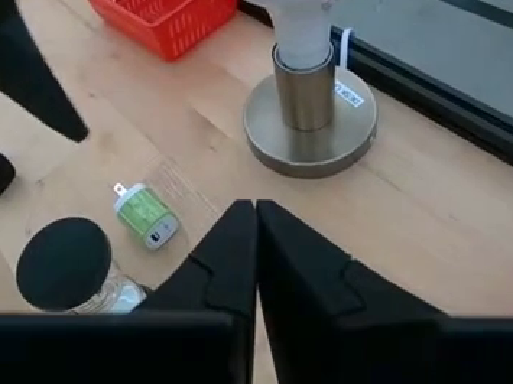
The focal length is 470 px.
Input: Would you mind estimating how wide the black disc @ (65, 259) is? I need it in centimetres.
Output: ~4.5 cm.
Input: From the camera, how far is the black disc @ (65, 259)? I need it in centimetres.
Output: ~22.0 cm.
